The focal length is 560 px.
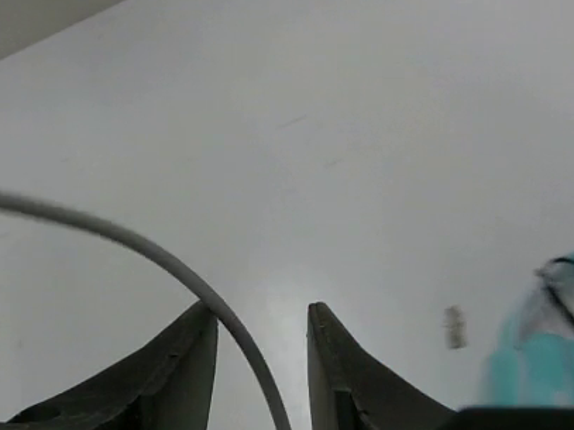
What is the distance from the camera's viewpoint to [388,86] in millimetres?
519

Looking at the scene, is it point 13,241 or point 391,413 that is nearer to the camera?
point 391,413

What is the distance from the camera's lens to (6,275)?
1.586 ft

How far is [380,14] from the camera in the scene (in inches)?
22.71

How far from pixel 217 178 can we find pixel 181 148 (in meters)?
0.057

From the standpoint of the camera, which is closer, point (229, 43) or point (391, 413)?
point (391, 413)

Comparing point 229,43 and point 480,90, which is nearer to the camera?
point 480,90

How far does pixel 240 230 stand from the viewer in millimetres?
461

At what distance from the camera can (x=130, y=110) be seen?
571 mm

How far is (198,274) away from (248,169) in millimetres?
108

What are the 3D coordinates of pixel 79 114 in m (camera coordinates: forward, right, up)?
(0.582, -0.217, 0.105)

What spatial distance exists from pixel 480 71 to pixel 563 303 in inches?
9.32

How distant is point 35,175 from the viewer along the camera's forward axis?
54.5cm

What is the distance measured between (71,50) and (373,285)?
0.464 meters

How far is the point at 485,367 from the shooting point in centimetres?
36.2

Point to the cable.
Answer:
(251,350)

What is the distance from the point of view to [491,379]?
300 mm

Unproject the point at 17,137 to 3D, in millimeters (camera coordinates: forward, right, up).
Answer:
(583, -284, 82)
